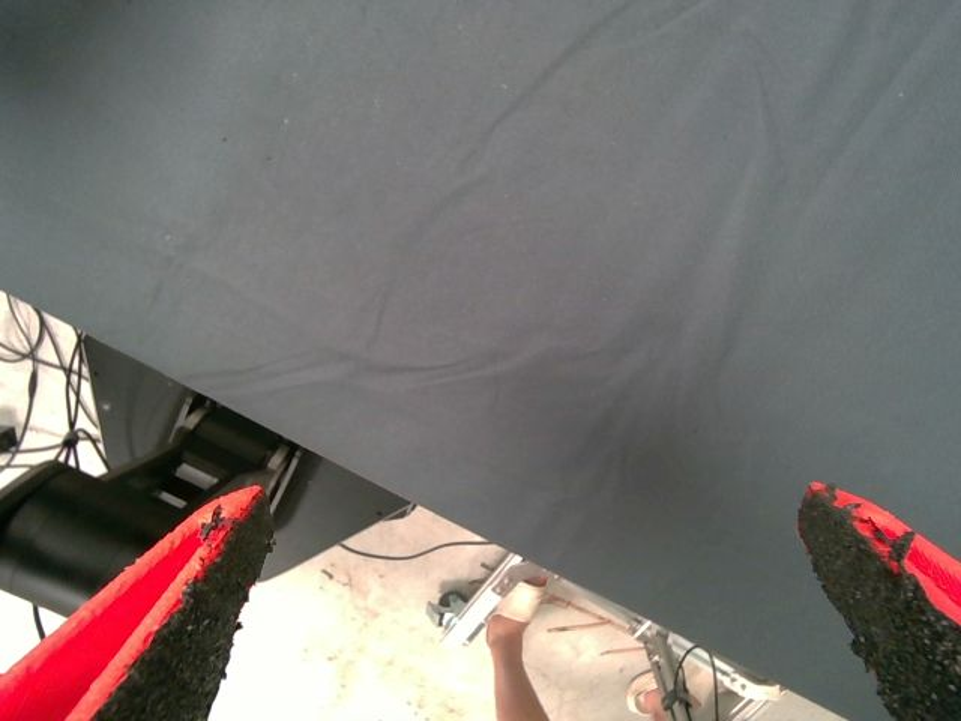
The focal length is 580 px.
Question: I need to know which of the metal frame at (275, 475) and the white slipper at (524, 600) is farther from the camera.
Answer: The white slipper.

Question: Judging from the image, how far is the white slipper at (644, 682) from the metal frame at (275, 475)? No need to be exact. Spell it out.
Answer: Nine hundred seventy-seven millimetres.

